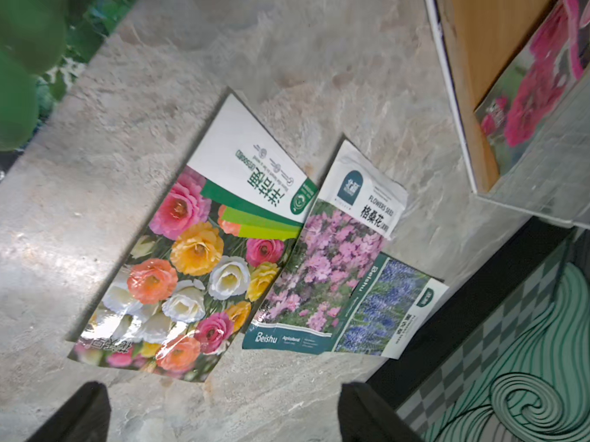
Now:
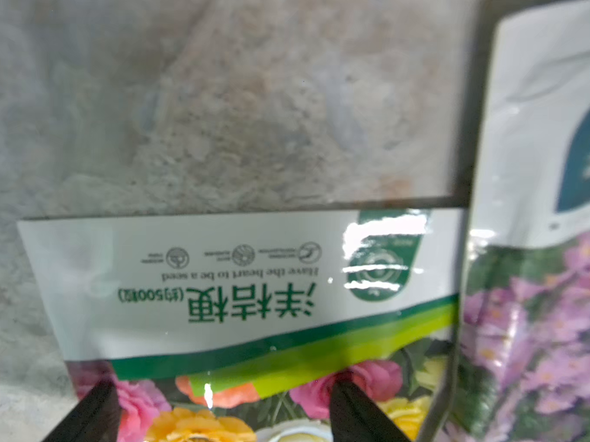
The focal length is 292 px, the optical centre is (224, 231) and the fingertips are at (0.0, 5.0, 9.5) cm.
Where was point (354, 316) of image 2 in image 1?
[285, 216]
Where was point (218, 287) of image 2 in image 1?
[263, 174]
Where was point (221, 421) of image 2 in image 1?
[217, 239]
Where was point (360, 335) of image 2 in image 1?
[282, 226]
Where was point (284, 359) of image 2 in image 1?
[257, 221]
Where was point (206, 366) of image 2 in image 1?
[235, 206]
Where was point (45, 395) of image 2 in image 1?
[137, 176]
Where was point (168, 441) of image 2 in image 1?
[186, 243]
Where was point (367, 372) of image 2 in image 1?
[275, 245]
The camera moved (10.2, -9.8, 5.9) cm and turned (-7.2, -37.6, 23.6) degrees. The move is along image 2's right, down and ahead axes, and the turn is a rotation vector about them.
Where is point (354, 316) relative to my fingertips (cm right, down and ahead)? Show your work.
In image 1: (285, 216)
Lens distortion: small
With the camera's turn undone = (285, 216) rotated by (7.2, 37.6, -23.6) degrees = (531, 73)
Disparity in y = 73 − 316 = -243 px
Pixels from centre = 73 − 231 = -158 px
Depth = (focal length × move down − pixels from centre × move ahead) / disparity = (292 × (-9.8) − (-158) × 5.9) / (-243) = (-2861.6 − (-932.2)) / (-243) = -1929.4 / (-243) = 7.9 cm
Right of the camera = (x − centre x) × depth / focal length = (354 − 224) × 7.9 / 292 = 3.5 cm
Down from the camera = (y − centre y) × depth / focal length = (316 − 231) × 7.9 / 292 = 2.3 cm
From the fingertips = (right, down, depth) − fingertips = (3.5, 2.3, 7.9) − (0.0, 5.0, 9.5) = (3.5, -2.7, -1.6) cm
Between the fingers? no
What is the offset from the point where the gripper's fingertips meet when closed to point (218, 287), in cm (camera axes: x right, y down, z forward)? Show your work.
In image 1: (263, 174)
Lens distortion: small
With the camera's turn undone = (263, 174) rotated by (7.2, 37.6, -23.6) degrees = (464, 40)
Disparity in y = 40 − 287 = -247 px
Pixels from centre = 40 − 231 = -191 px
Depth = (focal length × move down − pixels from centre × move ahead) / disparity = (292 × (-9.8) − (-191) × 5.9) / (-247) = (-2861.6 − (-1126.9)) / (-247) = -1734.7 / (-247) = 7.0 cm
Right of the camera = (x − centre x) × depth / focal length = (218 − 224) × 7.0 / 292 = -0.1 cm
Down from the camera = (y − centre y) × depth / focal length = (287 − 231) × 7.0 / 292 = 1.3 cm
From the fingertips = (right, down, depth) − fingertips = (-0.1, 1.3, 7.0) − (0.0, 5.0, 9.5) = (-0.1, -3.7, -2.5) cm
Between the fingers? no
